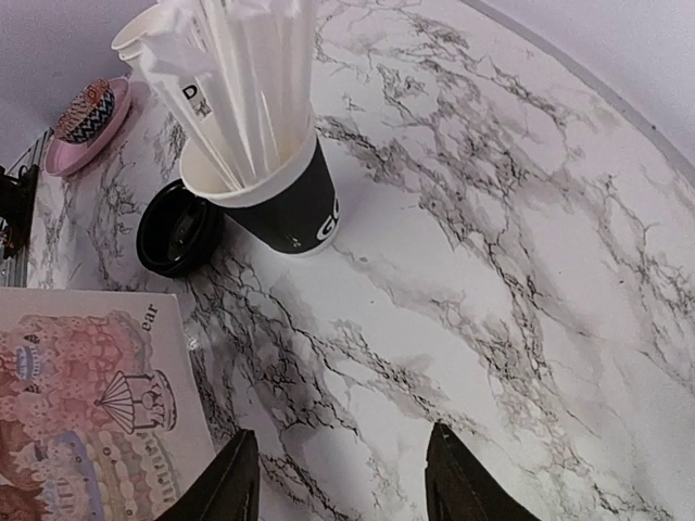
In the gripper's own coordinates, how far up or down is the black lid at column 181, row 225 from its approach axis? down 2.6 cm
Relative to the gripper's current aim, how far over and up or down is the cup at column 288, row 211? left 3.1 cm and up 1.5 cm
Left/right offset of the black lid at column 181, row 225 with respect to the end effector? left 14.2 cm
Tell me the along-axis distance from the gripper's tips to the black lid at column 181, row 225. 24.0 cm
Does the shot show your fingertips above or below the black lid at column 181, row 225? below
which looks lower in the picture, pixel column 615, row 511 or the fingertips pixel column 615, row 511
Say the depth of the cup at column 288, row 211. 22.4 cm
